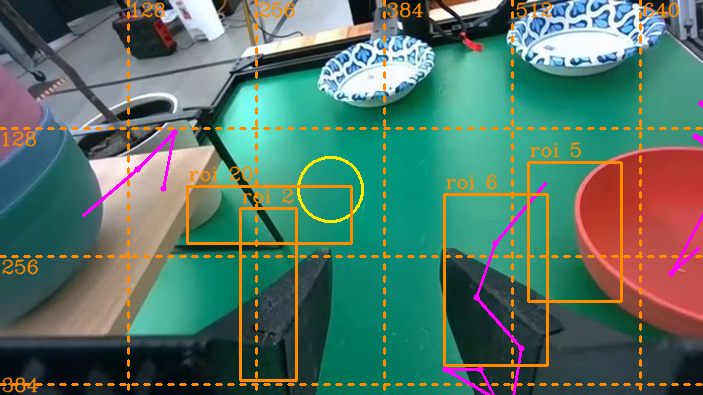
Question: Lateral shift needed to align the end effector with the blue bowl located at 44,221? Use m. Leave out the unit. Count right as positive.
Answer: -0.172

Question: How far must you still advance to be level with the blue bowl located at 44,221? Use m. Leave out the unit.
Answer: 0.071

